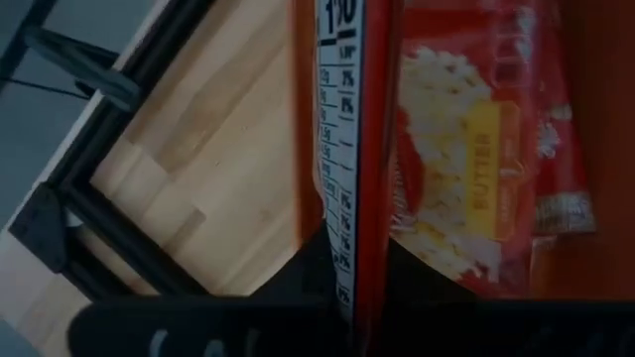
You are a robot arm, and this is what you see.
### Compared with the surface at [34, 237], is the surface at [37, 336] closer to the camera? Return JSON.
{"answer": false}

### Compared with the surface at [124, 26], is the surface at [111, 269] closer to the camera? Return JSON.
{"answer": false}

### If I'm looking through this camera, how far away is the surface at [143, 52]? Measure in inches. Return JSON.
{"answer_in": 9.2}

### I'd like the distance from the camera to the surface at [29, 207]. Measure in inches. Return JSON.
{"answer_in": 10.3}

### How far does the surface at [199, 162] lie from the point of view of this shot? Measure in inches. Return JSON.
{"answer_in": 10.2}

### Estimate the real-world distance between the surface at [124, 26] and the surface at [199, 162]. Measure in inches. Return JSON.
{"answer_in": 4.3}

